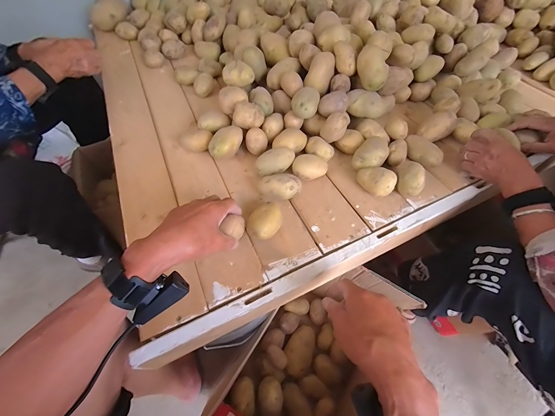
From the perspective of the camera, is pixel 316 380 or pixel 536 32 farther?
pixel 536 32

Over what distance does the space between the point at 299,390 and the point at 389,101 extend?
0.78m

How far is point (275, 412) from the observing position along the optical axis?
602 mm

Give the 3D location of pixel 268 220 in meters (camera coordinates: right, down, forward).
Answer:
(-0.014, 0.020, 0.411)

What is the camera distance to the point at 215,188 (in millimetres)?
502

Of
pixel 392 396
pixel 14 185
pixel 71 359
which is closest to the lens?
pixel 392 396

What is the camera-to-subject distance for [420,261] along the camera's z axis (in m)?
0.58

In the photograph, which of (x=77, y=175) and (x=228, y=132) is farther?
(x=77, y=175)

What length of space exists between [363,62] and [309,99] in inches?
5.23

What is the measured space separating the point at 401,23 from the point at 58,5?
4.301 feet

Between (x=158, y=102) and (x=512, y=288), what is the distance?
33.70 inches

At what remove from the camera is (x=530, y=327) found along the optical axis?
407mm

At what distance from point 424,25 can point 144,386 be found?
988 millimetres

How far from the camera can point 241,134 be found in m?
0.53

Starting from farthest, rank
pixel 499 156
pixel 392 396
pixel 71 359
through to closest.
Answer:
1. pixel 499 156
2. pixel 71 359
3. pixel 392 396

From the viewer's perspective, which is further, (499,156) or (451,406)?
(451,406)

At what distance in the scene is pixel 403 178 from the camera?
454 mm

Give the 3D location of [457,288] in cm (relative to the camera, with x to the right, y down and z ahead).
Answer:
(34.9, 15.6, 48.7)

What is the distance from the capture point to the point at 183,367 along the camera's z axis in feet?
1.98

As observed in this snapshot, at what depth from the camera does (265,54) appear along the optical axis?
648 mm

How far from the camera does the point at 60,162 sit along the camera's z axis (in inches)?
40.21

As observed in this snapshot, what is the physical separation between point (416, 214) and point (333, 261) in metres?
0.19

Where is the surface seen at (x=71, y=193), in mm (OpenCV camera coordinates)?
(-449, -32, 548)
